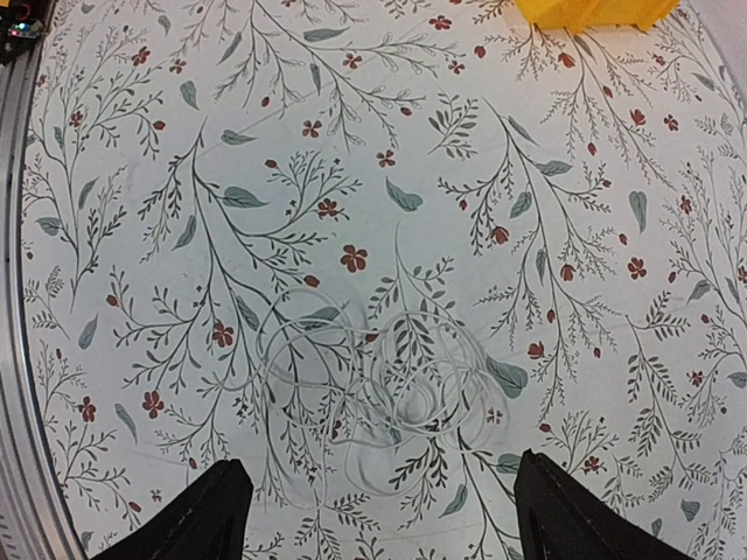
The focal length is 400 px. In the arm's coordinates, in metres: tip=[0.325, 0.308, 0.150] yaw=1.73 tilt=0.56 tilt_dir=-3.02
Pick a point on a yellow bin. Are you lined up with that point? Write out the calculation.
Yellow bin: at (574, 20)
Spot straight below the gripper: (375, 392)
Error right in the image ≈ 0.167 m
Error up in the image ≈ 0.269 m
Image right, in the arm's axes = (cos(yaw), sin(yaw)) = (cos(1.73), sin(1.73)) = (-0.159, 0.987)
Image up, in the arm's axes = (-sin(yaw), cos(yaw)) = (-0.987, -0.159)
Move = error right × image right + error up × image up = 0.167 × (-0.159, 0.987) + 0.269 × (-0.987, -0.159) = (-0.292, 0.122) m
Goal = tip + move = (0.325, 0.308) + (-0.292, 0.122) = (0.033, 0.430) m
Distance to move = √((-0.292)² + 0.122²) = 0.316 m
Lined up (within 0.02 m)? 0.316 ≥ 0.02, so no
